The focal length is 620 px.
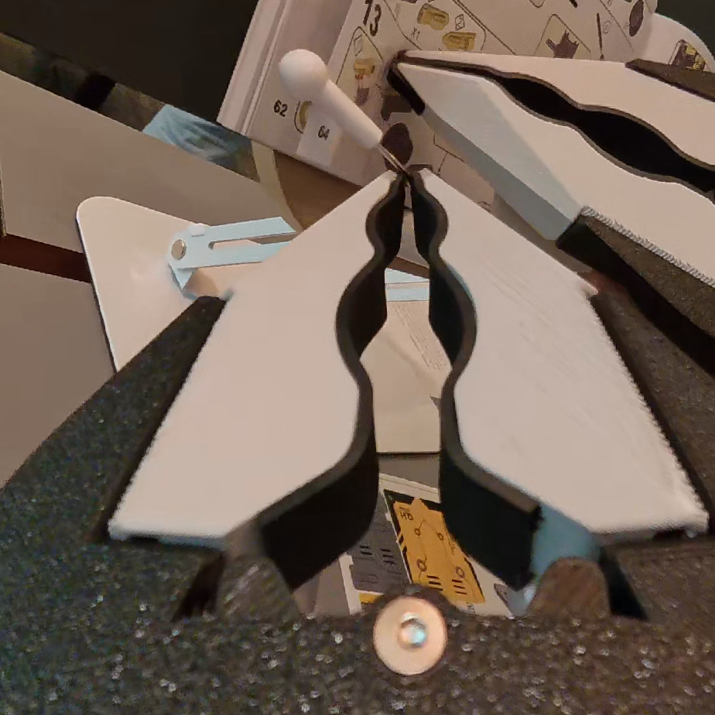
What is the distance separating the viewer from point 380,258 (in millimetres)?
102

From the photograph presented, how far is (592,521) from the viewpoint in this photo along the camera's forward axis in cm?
6.7

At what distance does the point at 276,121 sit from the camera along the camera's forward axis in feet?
0.484

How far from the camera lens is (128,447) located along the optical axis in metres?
0.078

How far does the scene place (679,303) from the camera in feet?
0.452

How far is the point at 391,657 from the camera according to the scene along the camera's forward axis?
57 mm

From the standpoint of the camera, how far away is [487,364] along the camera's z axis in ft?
0.275

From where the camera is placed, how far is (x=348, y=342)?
8.9cm

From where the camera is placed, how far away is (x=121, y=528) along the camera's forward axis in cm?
7.1
